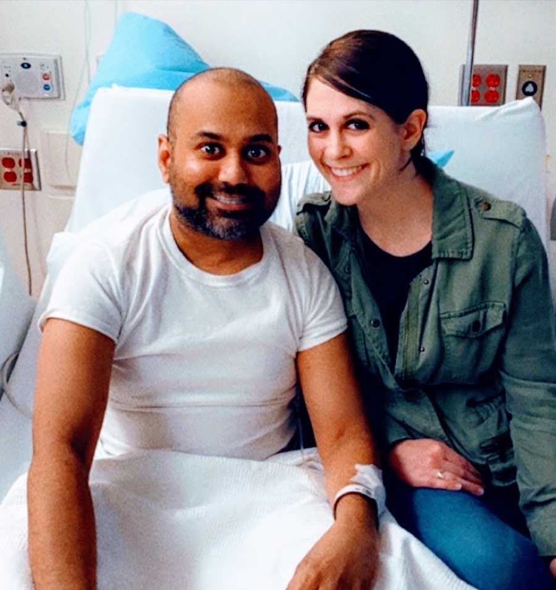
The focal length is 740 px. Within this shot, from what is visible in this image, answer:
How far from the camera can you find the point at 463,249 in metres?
1.16

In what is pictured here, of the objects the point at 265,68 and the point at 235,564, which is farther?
the point at 265,68

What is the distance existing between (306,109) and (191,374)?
451 mm

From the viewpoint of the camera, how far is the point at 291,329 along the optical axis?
1.14 meters

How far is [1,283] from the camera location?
1337mm

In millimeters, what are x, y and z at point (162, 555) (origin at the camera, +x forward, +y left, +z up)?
(981, 153, -345)

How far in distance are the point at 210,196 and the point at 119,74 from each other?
3.06 feet

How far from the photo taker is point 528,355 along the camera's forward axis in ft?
3.85

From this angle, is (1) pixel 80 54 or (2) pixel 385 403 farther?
(1) pixel 80 54

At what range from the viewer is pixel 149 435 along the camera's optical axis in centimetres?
114

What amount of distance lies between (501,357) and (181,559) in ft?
1.95

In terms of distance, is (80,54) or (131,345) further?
(80,54)

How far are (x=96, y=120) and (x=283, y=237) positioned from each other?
686 mm

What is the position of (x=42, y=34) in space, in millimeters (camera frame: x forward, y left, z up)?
(2127, 674, 749)

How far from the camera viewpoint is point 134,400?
1.13 meters

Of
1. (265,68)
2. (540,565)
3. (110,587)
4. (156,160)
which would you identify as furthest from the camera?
(265,68)

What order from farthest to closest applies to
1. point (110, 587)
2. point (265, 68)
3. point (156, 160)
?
point (265, 68) > point (156, 160) > point (110, 587)

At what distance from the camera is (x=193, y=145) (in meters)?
1.05

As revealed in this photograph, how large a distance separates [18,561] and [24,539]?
0.12 feet

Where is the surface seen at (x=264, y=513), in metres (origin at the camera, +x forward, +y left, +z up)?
(1.06, 0.02, -0.31)

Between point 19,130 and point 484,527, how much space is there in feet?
5.81

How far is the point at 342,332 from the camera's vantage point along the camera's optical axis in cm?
117

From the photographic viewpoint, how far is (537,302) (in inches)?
45.6
